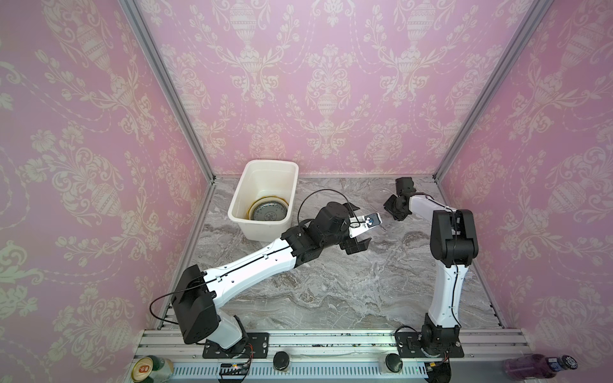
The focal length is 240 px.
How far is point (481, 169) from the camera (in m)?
0.974
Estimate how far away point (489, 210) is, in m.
0.930
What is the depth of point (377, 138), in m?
1.094
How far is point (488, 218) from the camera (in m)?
0.938
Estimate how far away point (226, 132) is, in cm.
107.3
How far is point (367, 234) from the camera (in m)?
1.021
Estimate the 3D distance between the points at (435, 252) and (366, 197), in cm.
54.5
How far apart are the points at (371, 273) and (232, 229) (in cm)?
60.8
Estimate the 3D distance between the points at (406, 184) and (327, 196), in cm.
40.0
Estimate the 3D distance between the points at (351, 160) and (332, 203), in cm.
67.8
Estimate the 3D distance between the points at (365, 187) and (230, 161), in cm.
69.7
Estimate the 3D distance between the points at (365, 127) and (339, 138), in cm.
12.1
